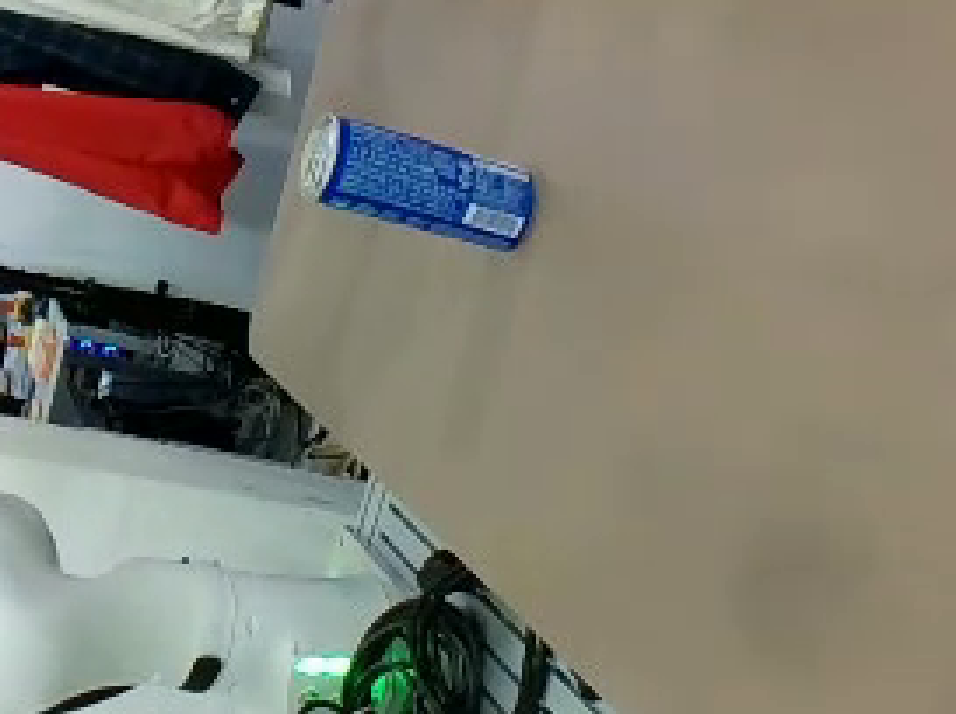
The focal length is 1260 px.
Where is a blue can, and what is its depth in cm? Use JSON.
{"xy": [365, 169], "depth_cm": 69.6}
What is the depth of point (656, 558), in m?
0.573
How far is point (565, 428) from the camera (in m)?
0.667
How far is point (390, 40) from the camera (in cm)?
99.3
